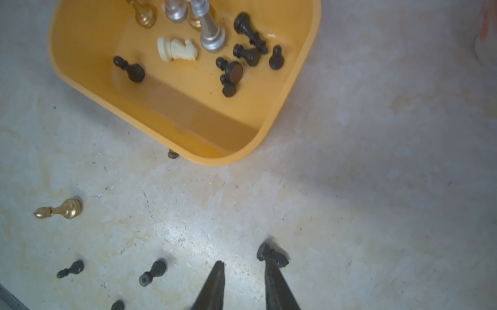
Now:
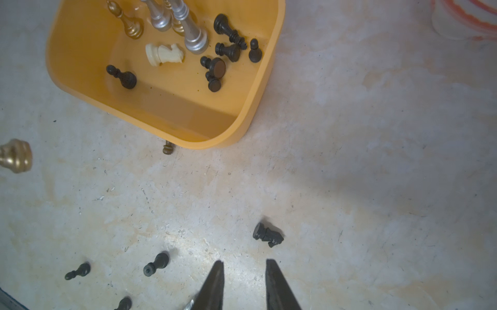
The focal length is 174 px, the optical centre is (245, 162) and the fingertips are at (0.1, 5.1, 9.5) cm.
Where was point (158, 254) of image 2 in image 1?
[156, 261]
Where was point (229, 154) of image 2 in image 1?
[238, 166]
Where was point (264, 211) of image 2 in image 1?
[270, 231]
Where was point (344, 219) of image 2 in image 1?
[354, 249]
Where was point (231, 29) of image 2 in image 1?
[253, 30]
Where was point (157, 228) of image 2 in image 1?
[156, 234]
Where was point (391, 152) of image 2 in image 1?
[413, 185]
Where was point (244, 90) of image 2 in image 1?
[261, 99]
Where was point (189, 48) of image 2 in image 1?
[204, 45]
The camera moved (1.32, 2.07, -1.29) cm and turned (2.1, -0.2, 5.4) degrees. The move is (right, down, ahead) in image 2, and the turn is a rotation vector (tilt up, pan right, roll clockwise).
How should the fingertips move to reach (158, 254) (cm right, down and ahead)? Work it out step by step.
In image 1: (156, 261)
Lens distortion: small
Without the rotation = (156, 261) rotated by (-2.1, 0.2, -5.4) degrees = (165, 278)
Disparity in y = 278 - 254 = 24 px
Pixels from centre = 278 - 162 = 116 px
Depth = (focal length * move down - pixels from centre * move ahead) / disparity = (174 * 2.07 - 116 * (-1.29)) / 24 = (360.18 - (-149.64)) / 24 = 509.82 / 24 = 21.2 cm
Right of the camera ~ -10.6 cm
Down from the camera ~ 10.5 cm
Offset = (right, down, depth) - fingertips = (-10.6, 10.5, 21.2) - (0.1, 5.1, 9.5) = (-10.7, 5.4, 11.7) cm
Between the fingers? no
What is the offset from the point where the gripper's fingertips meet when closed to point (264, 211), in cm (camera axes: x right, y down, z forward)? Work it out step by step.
In image 1: (270, 231)
Lens distortion: small, but non-square pixels can throw off triangulation
Depth ~ 19.9 cm
Right of the camera ~ 2.1 cm
Down from the camera ~ 5.3 cm
Offset = (right, down, depth) - fingertips = (2.1, 5.3, 19.9) - (0.1, 5.1, 9.5) = (2.0, 0.2, 10.4) cm
Between the fingers? no
